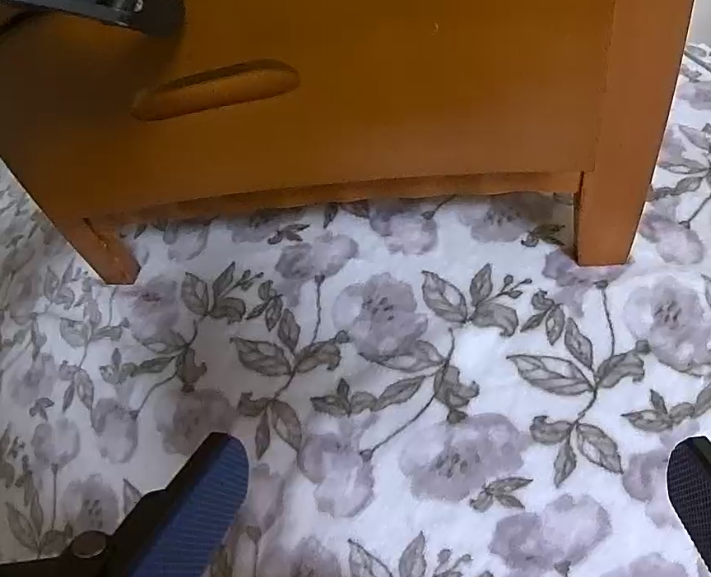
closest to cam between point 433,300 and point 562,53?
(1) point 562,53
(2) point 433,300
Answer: (1) point 562,53
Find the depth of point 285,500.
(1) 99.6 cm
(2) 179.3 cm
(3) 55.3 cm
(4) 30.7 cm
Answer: (4) 30.7 cm
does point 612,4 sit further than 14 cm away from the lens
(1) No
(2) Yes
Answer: (2) Yes
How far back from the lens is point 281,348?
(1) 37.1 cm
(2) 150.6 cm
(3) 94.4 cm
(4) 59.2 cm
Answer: (1) 37.1 cm
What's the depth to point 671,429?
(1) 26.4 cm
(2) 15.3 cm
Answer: (1) 26.4 cm
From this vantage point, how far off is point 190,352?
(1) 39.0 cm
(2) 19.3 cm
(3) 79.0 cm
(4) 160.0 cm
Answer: (1) 39.0 cm
